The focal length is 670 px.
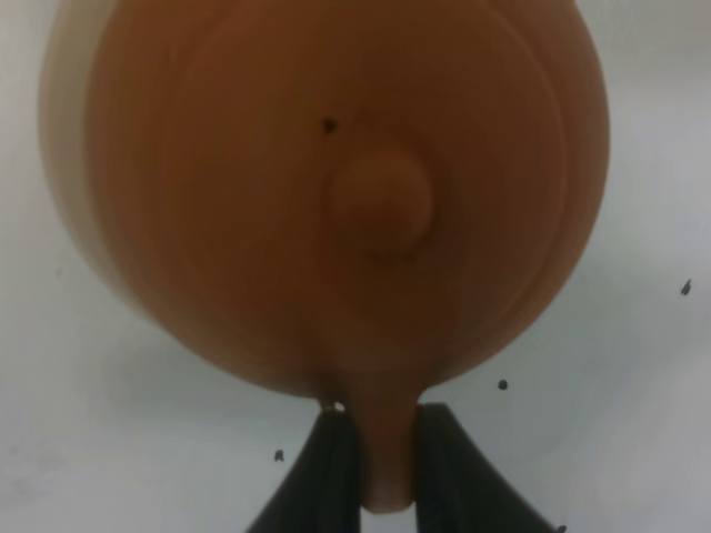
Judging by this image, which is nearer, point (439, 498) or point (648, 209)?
point (439, 498)

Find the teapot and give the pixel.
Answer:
(346,189)

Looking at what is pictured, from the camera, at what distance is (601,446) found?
0.222m

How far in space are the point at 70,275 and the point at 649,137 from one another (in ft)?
0.537

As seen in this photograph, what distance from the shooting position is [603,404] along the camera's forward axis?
21.7 centimetres

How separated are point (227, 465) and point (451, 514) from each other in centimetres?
12.4

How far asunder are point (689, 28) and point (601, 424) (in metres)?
0.122

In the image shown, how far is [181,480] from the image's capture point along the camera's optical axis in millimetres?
195

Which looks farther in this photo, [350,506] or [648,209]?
[648,209]

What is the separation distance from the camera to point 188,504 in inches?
7.75

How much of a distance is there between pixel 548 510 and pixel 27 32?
0.205m

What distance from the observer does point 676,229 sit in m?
0.206

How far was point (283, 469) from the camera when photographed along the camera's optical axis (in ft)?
0.656

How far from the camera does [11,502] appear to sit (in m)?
0.186

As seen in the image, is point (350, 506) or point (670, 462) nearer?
point (350, 506)

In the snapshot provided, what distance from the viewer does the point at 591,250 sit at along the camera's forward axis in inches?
7.94

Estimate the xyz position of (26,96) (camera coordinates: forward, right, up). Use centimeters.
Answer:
(16.0, -7.8, 4.0)

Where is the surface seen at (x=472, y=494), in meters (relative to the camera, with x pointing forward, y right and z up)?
(0.086, 0.015, -0.029)
